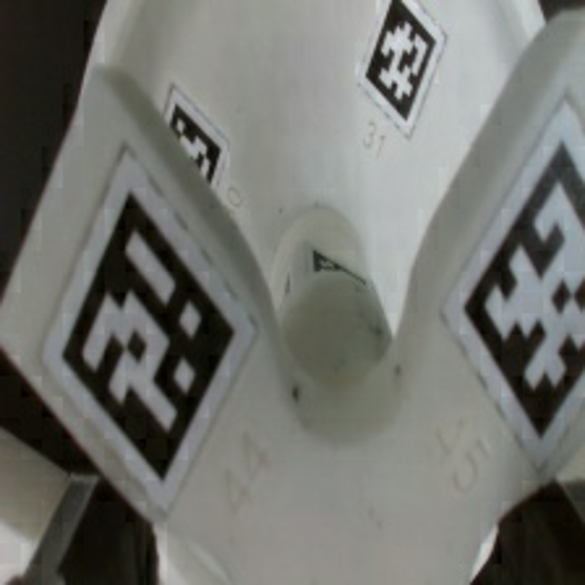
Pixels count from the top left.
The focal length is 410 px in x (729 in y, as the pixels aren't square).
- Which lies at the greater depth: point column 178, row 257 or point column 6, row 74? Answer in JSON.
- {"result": "point column 6, row 74"}
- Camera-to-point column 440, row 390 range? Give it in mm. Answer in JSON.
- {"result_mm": 71}
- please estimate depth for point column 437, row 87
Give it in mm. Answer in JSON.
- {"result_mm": 192}
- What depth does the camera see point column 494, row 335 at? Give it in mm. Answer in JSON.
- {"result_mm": 69}
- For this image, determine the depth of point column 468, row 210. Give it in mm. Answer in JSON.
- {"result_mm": 67}
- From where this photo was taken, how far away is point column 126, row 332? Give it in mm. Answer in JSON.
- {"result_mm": 71}
